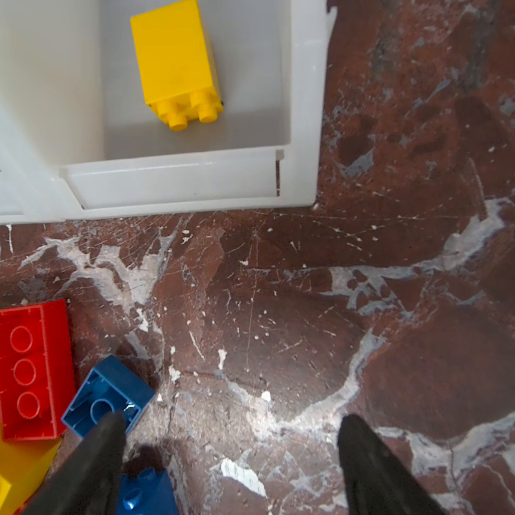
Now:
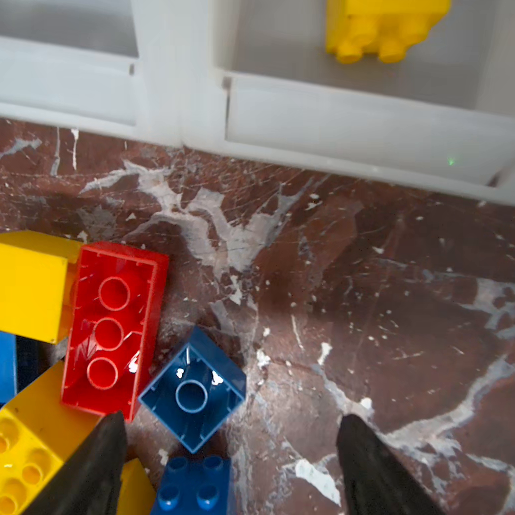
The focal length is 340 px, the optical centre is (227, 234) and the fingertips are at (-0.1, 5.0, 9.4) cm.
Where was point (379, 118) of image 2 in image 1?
[169, 171]
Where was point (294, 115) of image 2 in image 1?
[117, 182]
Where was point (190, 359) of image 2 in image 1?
[96, 381]
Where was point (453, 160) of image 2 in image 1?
[238, 185]
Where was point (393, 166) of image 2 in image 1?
[214, 198]
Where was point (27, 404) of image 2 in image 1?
out of view
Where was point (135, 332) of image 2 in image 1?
[43, 366]
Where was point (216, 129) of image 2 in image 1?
[73, 204]
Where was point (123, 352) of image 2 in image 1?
[39, 384]
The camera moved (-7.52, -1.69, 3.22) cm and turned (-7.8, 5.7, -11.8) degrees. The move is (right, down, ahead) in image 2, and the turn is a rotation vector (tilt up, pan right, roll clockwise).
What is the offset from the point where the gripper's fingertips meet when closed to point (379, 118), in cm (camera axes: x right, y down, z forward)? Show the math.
Same point in image 1: (169, 171)
Lens distortion: small
Without the rotation = (169, 171) rotated by (7.8, -5.7, 11.8) degrees = (151, 105)
Shift in x = 151 - 379 = -228 px
Pixels from centre = 151 - 227 = -76 px
Depth = (focal length * move right - pixels from centre * move ahead) / shift = (340 * (-7.52) - (-76) * 3.22) / (-228) = (-2556.8 - (-244.72)) / (-228) = -2312.08 / (-228) = 10.1 cm
Right of the camera ~ 4.6 cm
Down from the camera ~ -3.3 cm
From the fingertips = (right, down, depth) - fingertips = (4.6, -3.3, 10.1) - (-0.1, 5.0, 9.4) = (4.7, -8.3, 0.7) cm
Between the fingers? no
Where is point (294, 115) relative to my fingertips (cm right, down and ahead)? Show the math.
Same point in image 1: (117, 182)
Lens distortion: small
Without the rotation = (117, 182) rotated by (7.8, -5.7, 11.8) degrees = (93, 104)
Shift in x = 93 - 294 = -201 px
Pixels from centre = 93 - 227 = -134 px
Depth = (focal length * move right - pixels from centre * move ahead) / shift = (340 * (-7.52) - (-134) * 3.22) / (-201) = (-2556.8 - (-431.48)) / (-201) = -2125.32 / (-201) = 10.6 cm
Right of the camera ~ 2.1 cm
Down from the camera ~ -3.5 cm
From the fingertips = (right, down, depth) - fingertips = (2.1, -3.5, 10.6) - (-0.1, 5.0, 9.4) = (2.2, -8.5, 1.2) cm
Between the fingers? no
